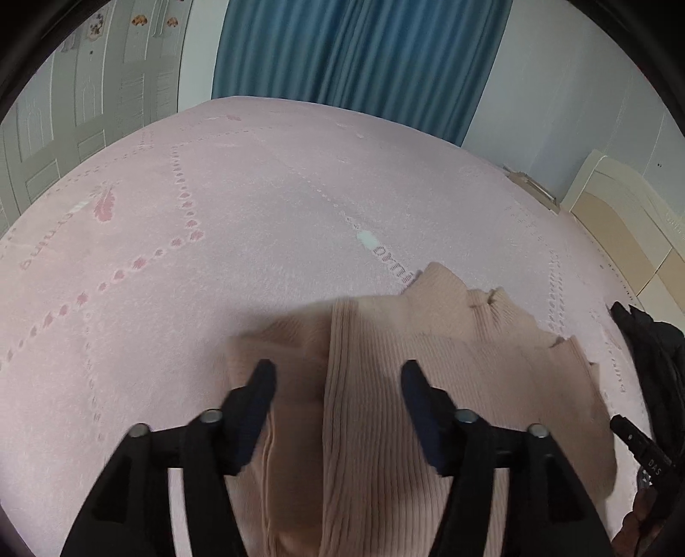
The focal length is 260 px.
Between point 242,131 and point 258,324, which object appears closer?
point 258,324

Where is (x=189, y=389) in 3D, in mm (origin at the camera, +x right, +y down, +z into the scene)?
(-99, 61, 148)

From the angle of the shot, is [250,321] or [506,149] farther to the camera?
[506,149]

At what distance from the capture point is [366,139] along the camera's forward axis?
645 millimetres

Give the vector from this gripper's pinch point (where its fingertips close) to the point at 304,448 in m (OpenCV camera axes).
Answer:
(-0.017, 0.041, -0.013)

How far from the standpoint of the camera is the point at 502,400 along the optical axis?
0.592 ft

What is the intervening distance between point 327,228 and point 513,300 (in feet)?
0.871

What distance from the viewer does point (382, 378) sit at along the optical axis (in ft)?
0.522

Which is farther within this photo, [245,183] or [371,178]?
[371,178]

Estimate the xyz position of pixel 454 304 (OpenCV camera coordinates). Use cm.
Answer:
(10.9, 0.6, 23.0)

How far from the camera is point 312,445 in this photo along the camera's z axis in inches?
4.72

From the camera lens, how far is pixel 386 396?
150mm

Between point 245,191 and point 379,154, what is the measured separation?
38.2 cm

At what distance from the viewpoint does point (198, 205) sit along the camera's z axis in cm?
27.9

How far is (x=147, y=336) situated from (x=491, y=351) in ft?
0.971

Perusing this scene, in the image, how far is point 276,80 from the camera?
129.4cm

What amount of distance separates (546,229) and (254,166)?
0.851 m

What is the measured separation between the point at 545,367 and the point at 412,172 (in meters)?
0.480

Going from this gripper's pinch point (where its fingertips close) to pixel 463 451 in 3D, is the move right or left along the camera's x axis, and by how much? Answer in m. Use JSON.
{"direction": "right", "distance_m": 0.036}

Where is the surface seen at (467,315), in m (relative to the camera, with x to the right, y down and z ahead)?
(0.126, 0.017, 0.234)

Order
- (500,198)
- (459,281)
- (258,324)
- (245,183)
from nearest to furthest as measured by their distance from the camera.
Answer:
(258,324), (459,281), (245,183), (500,198)

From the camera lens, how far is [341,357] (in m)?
0.158

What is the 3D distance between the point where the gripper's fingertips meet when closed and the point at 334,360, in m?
0.025

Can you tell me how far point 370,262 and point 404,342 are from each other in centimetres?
11.0

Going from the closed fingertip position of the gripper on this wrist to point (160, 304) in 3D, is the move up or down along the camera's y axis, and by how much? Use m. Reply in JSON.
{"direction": "up", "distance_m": 0.029}

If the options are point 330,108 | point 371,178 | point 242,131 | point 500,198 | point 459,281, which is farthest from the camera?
point 330,108

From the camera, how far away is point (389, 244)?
309 millimetres
